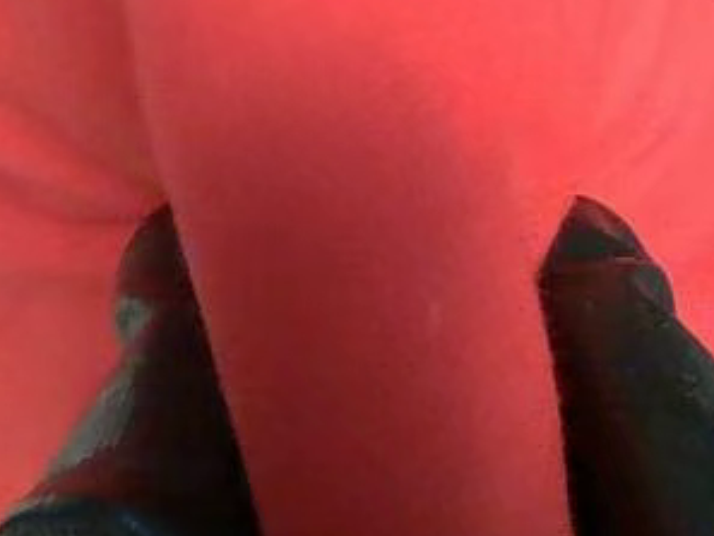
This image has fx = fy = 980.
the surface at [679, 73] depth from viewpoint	12 centimetres.
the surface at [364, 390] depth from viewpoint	6 centimetres.
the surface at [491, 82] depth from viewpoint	6 centimetres.
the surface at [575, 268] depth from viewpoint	7 centimetres.
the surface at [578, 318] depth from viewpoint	7 centimetres.
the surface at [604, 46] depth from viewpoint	10 centimetres.
